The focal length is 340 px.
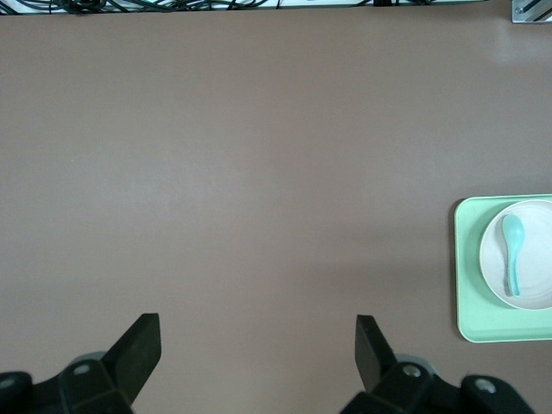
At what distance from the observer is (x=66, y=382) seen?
9.9 centimetres

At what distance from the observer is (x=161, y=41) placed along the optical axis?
60.8 centimetres

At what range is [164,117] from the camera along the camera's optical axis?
0.609 meters

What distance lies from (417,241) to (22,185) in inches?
28.84

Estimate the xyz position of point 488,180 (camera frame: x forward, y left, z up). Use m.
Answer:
(0.614, -0.389, 0.056)

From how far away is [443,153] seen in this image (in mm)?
613

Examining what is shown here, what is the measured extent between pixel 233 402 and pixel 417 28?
768 mm

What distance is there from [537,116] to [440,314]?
408 mm

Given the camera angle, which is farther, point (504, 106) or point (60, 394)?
point (504, 106)

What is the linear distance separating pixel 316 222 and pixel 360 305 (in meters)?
0.174

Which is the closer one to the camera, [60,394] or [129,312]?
[60,394]

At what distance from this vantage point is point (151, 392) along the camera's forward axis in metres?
0.612

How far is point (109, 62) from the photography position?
0.607 meters

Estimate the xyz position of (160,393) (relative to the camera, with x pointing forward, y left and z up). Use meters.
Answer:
(0.612, 0.218, -0.338)

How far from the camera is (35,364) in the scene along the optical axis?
61.0cm

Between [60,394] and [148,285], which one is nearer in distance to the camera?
[60,394]

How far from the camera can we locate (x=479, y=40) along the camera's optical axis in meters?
0.612
